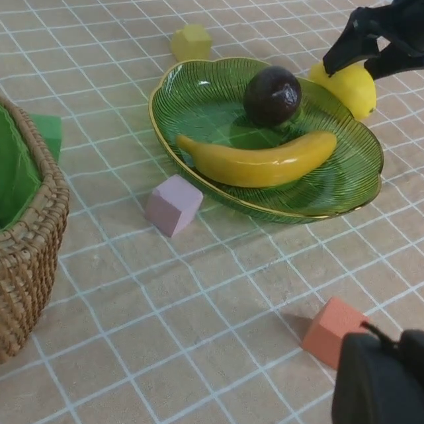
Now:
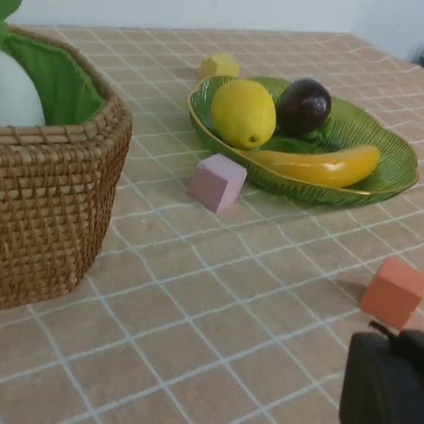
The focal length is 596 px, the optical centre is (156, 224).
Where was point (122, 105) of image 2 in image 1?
[57, 182]
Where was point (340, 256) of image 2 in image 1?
[291, 282]
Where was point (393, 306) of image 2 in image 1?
[329, 350]
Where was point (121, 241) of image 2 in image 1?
[70, 285]
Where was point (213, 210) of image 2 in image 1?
[168, 235]
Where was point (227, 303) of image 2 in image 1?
[170, 354]
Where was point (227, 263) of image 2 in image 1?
[176, 300]
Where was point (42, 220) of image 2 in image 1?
out of view
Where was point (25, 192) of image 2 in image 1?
out of view
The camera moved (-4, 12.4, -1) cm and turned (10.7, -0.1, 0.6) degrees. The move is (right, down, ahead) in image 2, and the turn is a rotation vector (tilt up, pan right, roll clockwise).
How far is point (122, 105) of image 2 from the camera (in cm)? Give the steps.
In image 1: (57, 182)
Lens distortion: small
With the camera's turn undone = (57, 182) rotated by (-10.7, 0.1, -0.6) degrees = (58, 295)
Parallax in y = 295 - 105 = 190 px
Pixels from centre = 295 - 224 = 71 px
Depth = (focal length * move down - pixels from centre * move ahead) / parallax = (596 * 12.4 - 71 * (-1)) / 190 = (7390.4 - (-71)) / 190 = 7461.4 / 190 = 39.3 cm
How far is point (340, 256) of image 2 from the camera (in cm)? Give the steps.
In image 1: (291, 282)
Lens distortion: small
With the camera's turn undone = (291, 282) rotated by (-10.7, 0.1, -0.6) degrees = (298, 396)
Parallax in y = 396 - 256 = 140 px
Pixels from centre = 396 - 224 = 172 px
Depth = (focal length * move down - pixels from centre * move ahead) / parallax = (596 * 12.4 - 172 * (-1)) / 140 = (7390.4 - (-172)) / 140 = 7562.4 / 140 = 54.0 cm
